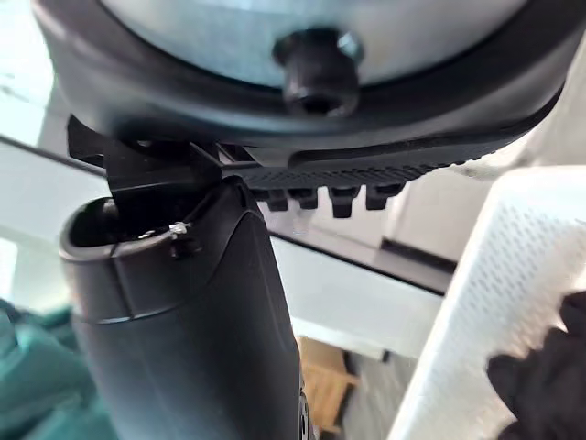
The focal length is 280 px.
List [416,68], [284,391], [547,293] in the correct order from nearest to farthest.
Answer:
[416,68], [284,391], [547,293]

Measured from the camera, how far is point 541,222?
282 millimetres

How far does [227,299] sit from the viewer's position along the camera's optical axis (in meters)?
0.06

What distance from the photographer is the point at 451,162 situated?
70 millimetres

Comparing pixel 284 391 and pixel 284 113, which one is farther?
pixel 284 391

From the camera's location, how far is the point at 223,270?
0.06m

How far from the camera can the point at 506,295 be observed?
12.03 inches

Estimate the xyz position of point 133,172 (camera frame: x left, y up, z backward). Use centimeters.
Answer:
(3.6, 1.1, -6.0)

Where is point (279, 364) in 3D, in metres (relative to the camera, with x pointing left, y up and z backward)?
(0.005, -0.039, -0.077)

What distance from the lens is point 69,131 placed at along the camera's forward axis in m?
0.07

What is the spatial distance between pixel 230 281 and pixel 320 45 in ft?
0.16

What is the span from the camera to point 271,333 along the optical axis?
0.247 feet

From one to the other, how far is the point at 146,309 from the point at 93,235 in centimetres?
2.3

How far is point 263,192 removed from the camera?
10.2 centimetres

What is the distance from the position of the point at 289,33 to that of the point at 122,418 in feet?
0.27

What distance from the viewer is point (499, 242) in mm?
290

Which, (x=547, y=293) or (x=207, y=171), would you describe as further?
(x=547, y=293)

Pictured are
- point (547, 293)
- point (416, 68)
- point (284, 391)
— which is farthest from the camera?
point (547, 293)

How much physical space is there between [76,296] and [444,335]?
14.14 inches

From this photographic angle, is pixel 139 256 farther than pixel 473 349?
No

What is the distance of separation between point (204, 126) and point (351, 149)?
35 mm

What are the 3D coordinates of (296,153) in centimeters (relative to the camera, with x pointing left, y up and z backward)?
(0.1, 1.8, -7.0)

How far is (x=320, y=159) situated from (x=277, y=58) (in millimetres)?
31
